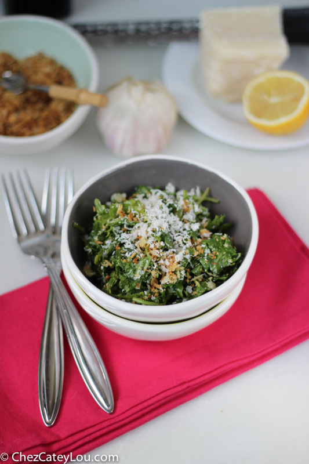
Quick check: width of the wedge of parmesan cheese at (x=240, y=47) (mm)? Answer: 75 millimetres.
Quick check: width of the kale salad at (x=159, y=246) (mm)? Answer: 90 millimetres.
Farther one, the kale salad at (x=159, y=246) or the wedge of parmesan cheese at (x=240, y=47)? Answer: The wedge of parmesan cheese.
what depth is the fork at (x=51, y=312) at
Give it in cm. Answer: 30.0 centimetres.
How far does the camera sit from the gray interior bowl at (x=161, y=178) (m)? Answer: 0.324 metres.
